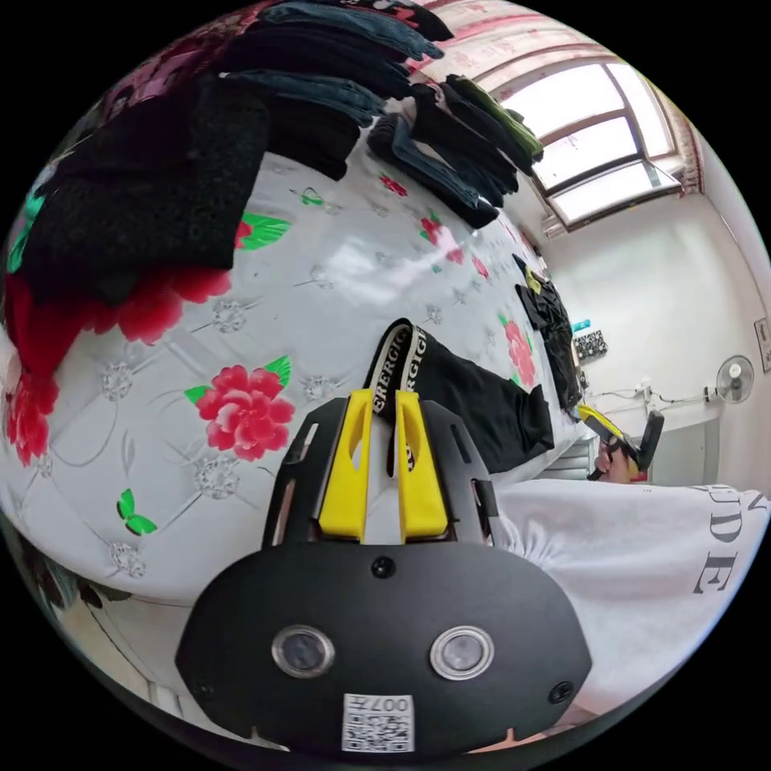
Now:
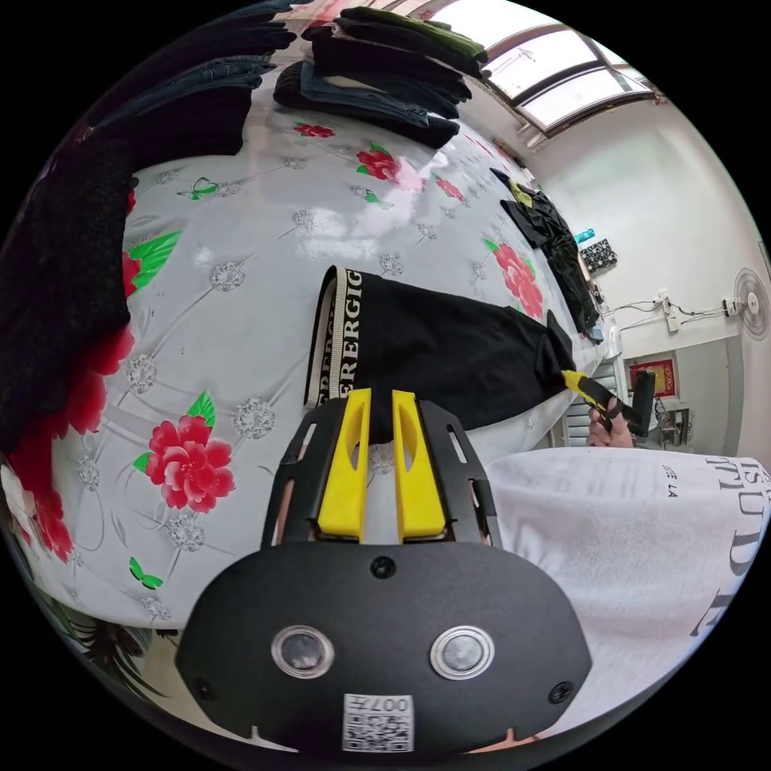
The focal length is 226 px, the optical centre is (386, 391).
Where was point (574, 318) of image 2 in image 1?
[559, 395]
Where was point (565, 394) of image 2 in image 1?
[543, 457]
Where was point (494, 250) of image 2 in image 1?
[504, 324]
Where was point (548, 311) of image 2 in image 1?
[539, 384]
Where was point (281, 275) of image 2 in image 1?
[362, 295]
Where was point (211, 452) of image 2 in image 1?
[276, 407]
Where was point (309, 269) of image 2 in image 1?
[381, 300]
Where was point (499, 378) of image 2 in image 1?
[496, 424]
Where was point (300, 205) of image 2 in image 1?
[380, 247]
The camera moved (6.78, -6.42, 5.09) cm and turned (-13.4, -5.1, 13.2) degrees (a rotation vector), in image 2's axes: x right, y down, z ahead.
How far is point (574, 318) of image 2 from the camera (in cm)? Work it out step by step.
In image 1: (559, 395)
Lens distortion: too large to triangulate
Depth by eye: about 70.7 cm
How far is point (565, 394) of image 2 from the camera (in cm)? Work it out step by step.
In image 1: (543, 457)
Lens distortion: too large to triangulate
Depth by eye: about 52.5 cm
